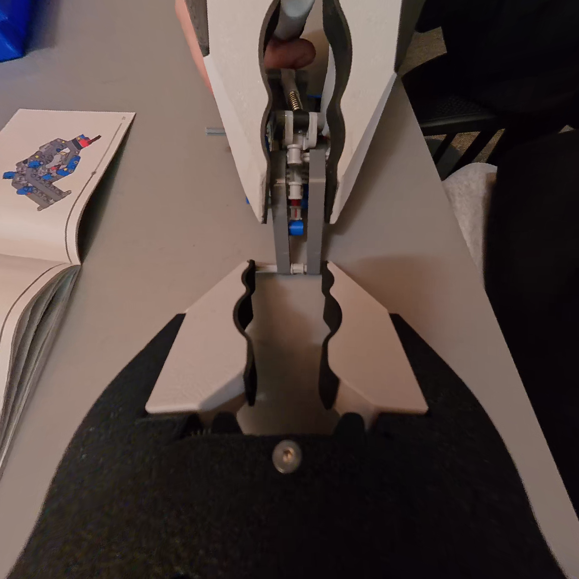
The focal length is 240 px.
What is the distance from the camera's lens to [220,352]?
0.078 meters

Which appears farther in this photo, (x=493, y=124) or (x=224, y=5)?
(x=493, y=124)

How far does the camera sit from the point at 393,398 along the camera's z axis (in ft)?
0.214

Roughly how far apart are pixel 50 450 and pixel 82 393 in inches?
1.28

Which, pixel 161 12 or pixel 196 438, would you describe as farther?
pixel 161 12

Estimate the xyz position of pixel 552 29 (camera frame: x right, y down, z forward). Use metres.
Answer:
(0.168, -0.166, 0.155)

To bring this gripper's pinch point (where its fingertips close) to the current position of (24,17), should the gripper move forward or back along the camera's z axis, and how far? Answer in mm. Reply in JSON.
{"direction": "forward", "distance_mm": 76}

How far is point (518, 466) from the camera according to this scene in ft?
0.397

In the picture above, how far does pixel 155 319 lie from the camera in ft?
0.505

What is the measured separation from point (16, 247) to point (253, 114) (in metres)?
0.192

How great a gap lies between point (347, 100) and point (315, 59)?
5.94 inches

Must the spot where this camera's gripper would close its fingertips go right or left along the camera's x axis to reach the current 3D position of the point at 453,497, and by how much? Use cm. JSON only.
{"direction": "right", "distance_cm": 3.0}

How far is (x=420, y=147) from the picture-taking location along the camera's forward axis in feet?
0.567

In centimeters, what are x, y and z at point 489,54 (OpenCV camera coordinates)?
(14.9, -17.5, 18.1)

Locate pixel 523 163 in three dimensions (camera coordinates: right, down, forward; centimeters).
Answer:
(17.9, -9.6, 18.6)

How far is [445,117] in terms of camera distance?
220 mm

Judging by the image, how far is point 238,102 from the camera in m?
0.096

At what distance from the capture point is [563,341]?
13.5 cm

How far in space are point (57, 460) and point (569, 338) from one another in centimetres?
29.2

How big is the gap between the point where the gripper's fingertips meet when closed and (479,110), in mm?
230

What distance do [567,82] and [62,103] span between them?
1.294 ft

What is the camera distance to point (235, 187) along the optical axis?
6.90 inches

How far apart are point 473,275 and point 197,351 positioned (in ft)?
0.524

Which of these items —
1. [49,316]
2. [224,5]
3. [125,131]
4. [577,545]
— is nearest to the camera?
[224,5]

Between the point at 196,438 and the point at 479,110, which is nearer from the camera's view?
the point at 196,438

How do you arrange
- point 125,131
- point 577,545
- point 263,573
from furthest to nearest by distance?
point 125,131 → point 577,545 → point 263,573

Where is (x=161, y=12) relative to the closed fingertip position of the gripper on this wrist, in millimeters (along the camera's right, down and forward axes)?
(-121, -248, 77)
